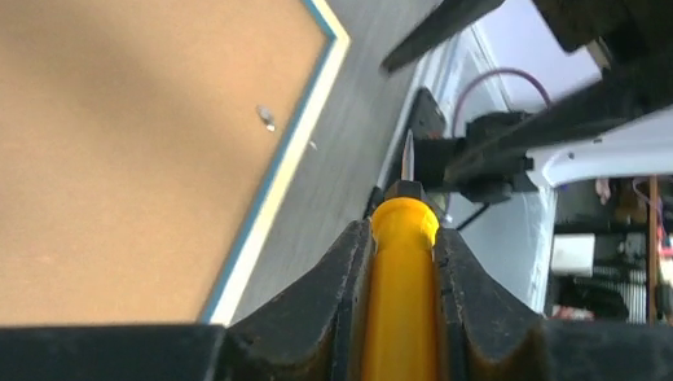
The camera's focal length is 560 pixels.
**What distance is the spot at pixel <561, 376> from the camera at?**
0.035 meters

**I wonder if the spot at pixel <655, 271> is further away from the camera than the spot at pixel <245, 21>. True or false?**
true

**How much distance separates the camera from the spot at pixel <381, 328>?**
0.105 meters

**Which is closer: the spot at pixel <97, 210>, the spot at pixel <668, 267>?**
the spot at pixel <97, 210>

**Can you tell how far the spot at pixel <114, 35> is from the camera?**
0.340 meters

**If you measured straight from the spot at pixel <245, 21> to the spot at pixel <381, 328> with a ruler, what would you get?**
0.366 meters

